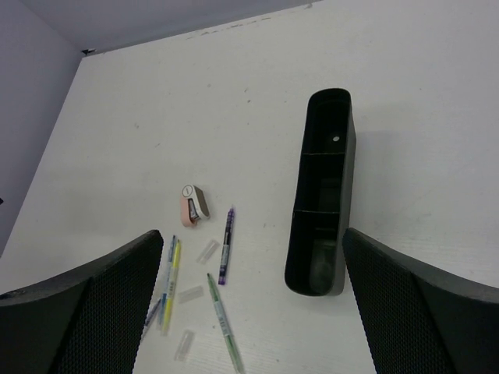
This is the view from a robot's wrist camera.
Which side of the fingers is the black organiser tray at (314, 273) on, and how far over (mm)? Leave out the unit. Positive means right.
+78

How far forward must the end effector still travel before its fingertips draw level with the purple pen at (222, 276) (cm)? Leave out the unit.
11.1

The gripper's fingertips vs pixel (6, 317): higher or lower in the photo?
higher

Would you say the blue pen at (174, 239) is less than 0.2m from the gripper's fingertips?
no

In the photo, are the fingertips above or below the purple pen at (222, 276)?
above

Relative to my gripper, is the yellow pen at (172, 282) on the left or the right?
left

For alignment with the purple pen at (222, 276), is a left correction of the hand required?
yes

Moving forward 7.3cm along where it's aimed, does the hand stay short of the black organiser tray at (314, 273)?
yes

